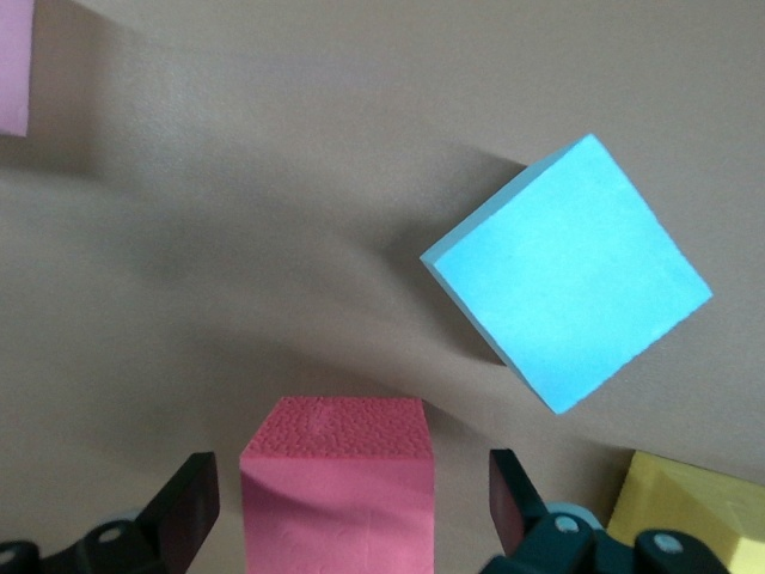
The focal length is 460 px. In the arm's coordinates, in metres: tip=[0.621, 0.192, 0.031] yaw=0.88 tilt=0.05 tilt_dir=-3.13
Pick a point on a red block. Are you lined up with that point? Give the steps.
Red block: at (336, 486)
Where the gripper would land: (354, 457)
Offset right in the image ≈ -0.003 m
Offset up in the image ≈ 0.003 m
Image right, in the arm's axes = (cos(yaw), sin(yaw)) = (cos(0.88), sin(0.88)) = (0.637, 0.771)
Image up, in the arm's axes = (-sin(yaw), cos(yaw)) = (-0.771, 0.637)
Move = offset right × image right + offset up × image up = -0.003 × (0.637, 0.771) + 0.003 × (-0.771, 0.637) = (-0.004, 0.000) m
New position = tip + move = (0.621, 0.192) + (-0.004, 0.000) = (0.617, 0.192) m
Distance to move = √((-0.004)² + 0.000²) = 0.004 m
Lined up (within 0.02 m)? 0.004 < 0.02, so yes
